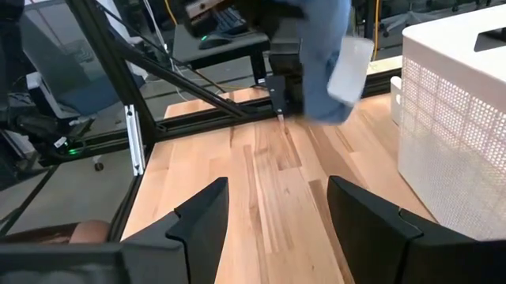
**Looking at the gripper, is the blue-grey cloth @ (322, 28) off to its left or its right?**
Right, that's it.

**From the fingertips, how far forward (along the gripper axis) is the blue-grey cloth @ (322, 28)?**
Around 16.1cm forward.

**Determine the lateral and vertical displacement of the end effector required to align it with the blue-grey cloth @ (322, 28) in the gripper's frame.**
It's 4.8cm right and 7.1cm up in the gripper's frame.

